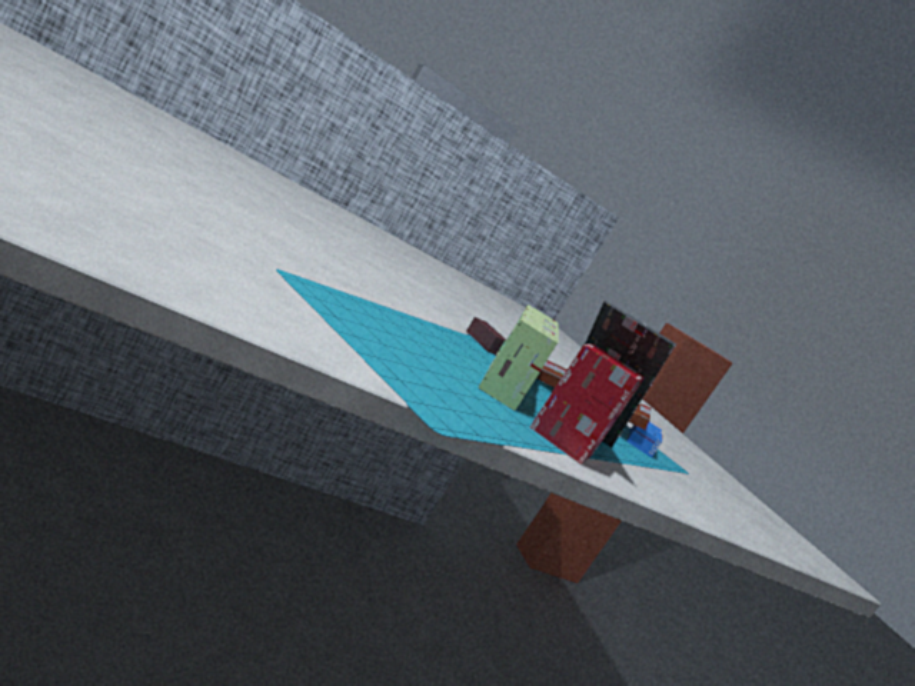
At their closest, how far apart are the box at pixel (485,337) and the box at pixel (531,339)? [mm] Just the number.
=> 35
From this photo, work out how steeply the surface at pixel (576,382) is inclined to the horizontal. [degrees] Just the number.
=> 90
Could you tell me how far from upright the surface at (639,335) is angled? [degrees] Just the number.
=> 42
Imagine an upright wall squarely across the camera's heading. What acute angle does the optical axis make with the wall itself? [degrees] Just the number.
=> 79
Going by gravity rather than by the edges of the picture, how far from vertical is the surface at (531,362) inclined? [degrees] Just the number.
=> 0
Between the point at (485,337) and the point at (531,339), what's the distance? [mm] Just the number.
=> 274
